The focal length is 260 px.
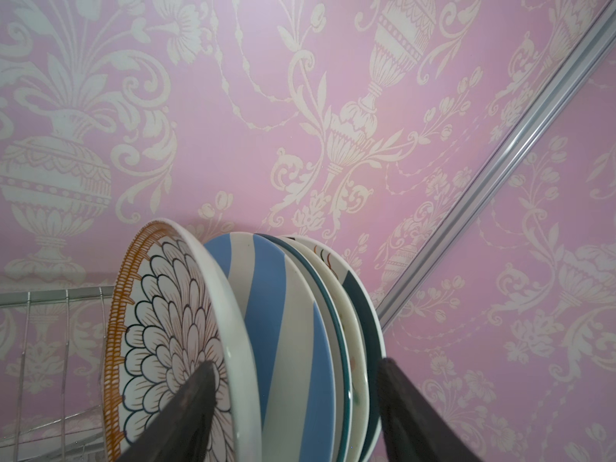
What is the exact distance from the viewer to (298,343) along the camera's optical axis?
0.152 metres

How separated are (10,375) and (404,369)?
66.0 cm

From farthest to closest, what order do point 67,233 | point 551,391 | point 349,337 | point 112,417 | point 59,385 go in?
point 551,391
point 59,385
point 67,233
point 112,417
point 349,337

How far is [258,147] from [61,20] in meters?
0.180

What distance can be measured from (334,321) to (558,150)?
534mm

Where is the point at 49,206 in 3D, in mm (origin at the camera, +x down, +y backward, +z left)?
(-22, -235, 248)

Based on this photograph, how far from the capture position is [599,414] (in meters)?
0.385

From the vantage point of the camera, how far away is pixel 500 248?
49.9 centimetres

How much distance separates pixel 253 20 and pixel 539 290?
0.554m

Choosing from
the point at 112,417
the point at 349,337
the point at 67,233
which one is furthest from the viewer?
the point at 67,233

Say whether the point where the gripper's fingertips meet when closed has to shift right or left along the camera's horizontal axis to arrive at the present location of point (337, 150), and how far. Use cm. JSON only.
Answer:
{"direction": "right", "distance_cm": 4.4}

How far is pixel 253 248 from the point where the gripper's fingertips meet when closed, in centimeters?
11.3

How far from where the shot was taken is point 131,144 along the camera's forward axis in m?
0.239

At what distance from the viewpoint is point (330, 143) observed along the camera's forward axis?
33.7 centimetres

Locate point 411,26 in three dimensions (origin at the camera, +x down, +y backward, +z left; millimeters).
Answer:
(-221, -302, -118)

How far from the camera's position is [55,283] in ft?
0.896

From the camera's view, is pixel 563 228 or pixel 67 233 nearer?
pixel 67 233

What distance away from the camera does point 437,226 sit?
0.556 meters

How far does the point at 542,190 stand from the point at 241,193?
0.507 m

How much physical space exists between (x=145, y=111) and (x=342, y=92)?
211 millimetres

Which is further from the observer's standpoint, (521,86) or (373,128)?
(521,86)

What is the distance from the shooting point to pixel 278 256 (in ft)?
0.584

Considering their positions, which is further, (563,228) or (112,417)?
(563,228)

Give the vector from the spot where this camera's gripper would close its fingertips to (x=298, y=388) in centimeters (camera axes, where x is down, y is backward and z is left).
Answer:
(3.4, -5.2, 0.0)

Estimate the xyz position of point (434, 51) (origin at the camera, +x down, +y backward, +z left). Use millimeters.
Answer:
(-212, -332, -158)

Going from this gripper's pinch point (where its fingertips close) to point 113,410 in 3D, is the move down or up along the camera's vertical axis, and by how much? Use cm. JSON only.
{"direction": "down", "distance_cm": 9.0}

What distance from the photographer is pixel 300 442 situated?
0.140 meters
